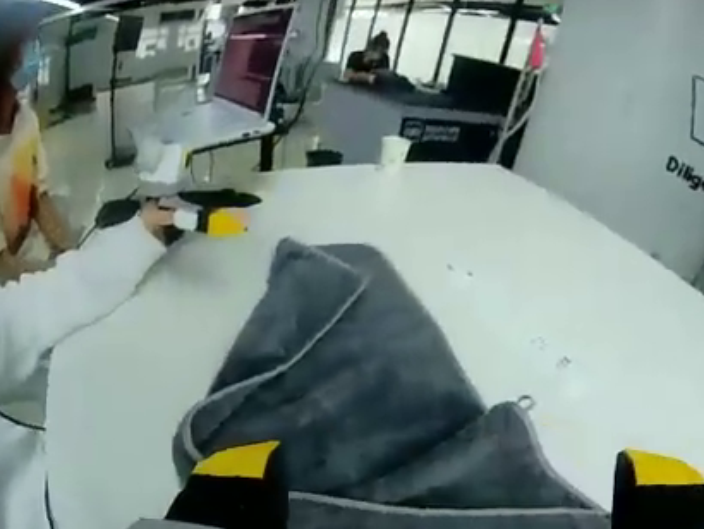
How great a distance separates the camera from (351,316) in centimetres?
43.1

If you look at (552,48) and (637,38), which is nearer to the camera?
(637,38)

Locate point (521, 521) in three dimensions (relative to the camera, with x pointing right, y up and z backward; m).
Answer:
(0.126, -0.212, -0.219)

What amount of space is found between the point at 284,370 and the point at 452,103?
2.624m

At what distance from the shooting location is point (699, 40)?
3.846 feet

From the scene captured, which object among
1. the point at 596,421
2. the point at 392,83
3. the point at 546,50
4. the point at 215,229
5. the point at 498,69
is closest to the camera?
the point at 596,421

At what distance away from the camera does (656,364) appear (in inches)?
14.98

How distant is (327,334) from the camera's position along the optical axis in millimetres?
404

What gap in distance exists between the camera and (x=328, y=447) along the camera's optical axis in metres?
0.280

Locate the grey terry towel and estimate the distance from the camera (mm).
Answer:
[385, 426], 302 mm

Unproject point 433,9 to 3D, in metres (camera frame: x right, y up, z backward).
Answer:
(0.860, 3.476, -3.950)

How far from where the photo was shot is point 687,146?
4.937 ft

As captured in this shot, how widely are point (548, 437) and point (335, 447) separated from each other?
21.4 cm

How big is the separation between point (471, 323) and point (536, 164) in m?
2.612

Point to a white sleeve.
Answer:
[23,306]

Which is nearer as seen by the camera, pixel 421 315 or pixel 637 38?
pixel 421 315

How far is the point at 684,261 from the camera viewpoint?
5.417ft

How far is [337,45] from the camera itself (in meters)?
5.937

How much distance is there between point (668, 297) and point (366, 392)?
2.233ft
